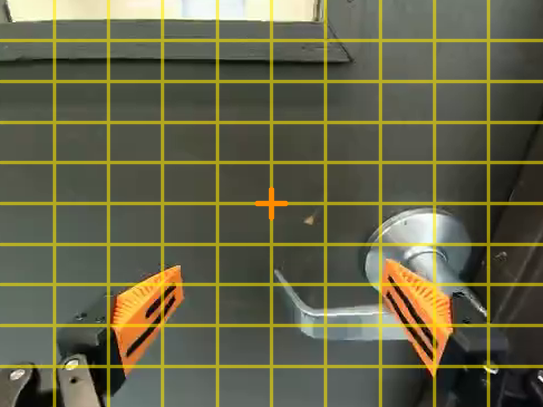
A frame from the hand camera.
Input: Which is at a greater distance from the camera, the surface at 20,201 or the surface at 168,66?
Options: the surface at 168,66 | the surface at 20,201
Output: the surface at 20,201
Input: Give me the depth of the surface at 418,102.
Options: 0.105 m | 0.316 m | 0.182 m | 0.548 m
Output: 0.182 m
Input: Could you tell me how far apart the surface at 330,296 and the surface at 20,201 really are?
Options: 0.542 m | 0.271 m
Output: 0.271 m
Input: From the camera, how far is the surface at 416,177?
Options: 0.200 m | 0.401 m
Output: 0.200 m
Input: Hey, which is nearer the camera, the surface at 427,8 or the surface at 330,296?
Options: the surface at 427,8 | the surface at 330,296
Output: the surface at 427,8
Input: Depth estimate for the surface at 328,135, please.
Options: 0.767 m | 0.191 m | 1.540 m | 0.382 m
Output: 0.191 m
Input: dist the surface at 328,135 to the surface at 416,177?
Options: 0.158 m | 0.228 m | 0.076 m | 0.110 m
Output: 0.076 m
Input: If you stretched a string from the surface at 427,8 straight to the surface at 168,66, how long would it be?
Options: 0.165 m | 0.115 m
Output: 0.165 m
